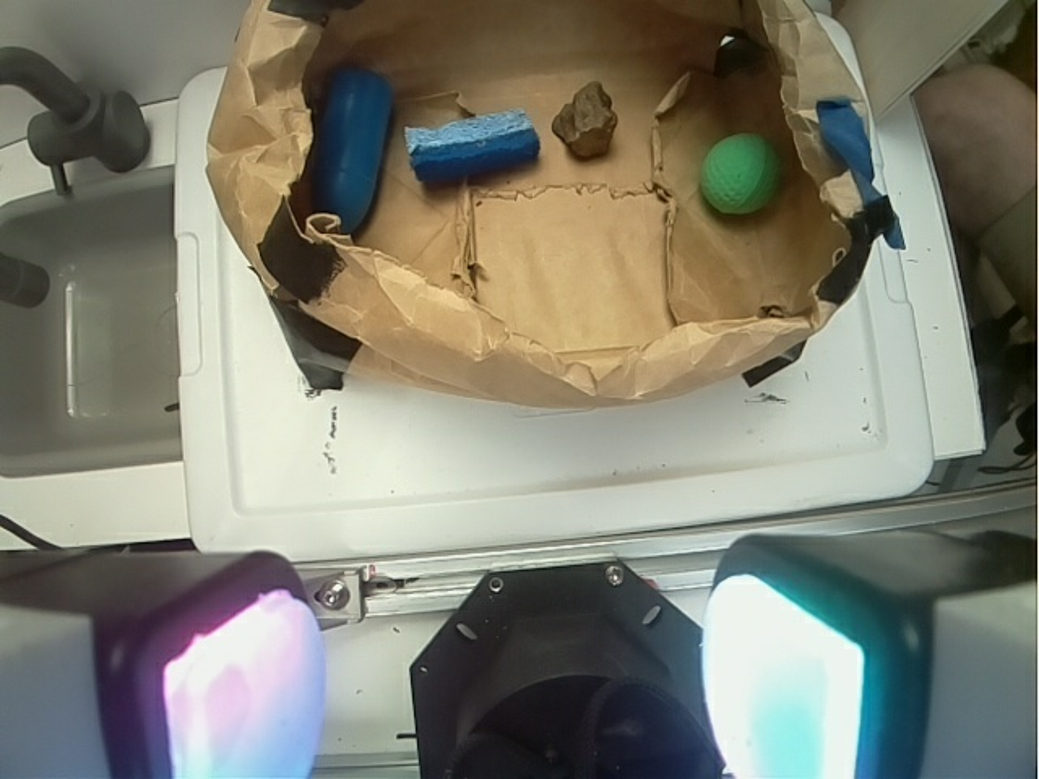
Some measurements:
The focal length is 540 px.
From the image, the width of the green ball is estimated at 4 cm.
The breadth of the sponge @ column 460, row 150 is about 3 cm.
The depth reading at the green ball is 26 cm.
